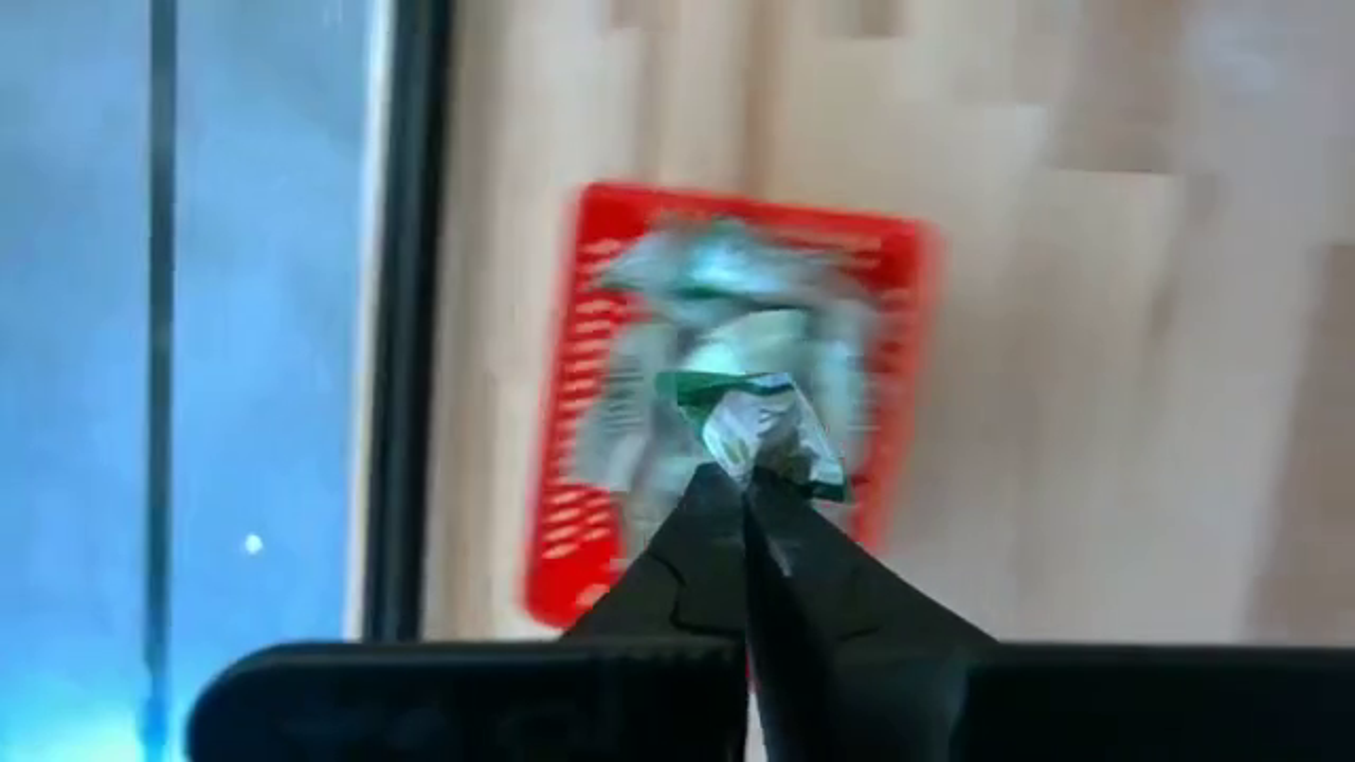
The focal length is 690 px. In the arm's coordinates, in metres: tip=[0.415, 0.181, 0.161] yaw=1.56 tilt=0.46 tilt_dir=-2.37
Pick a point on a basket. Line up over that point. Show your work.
Basket: pixel (576, 570)
Going straight down, the gripper lands at: (833, 441)
Offset right in the image: about -0.094 m
Offset up in the image: about -0.052 m
Image right, in the arm's axes = (cos(yaw), sin(yaw)) = (cos(1.56), sin(1.56)) = (0.011, 1.000)
Image up, in the arm's axes = (-sin(yaw), cos(yaw)) = (-1.000, 0.011)
Move = offset right * image right + offset up * image up = -0.094 * (0.011, 1.000) + (-0.052) * (-1.000, 0.011) = (0.051, -0.095) m
Target = tip + move = (0.415, 0.181) + (0.051, -0.095) = (0.466, 0.086) m
Distance to move = sqrt(0.051^2 + (-0.095)^2) = 0.108 m
Lined up already (within 0.02 m)? 0.108 >= 0.02, so no
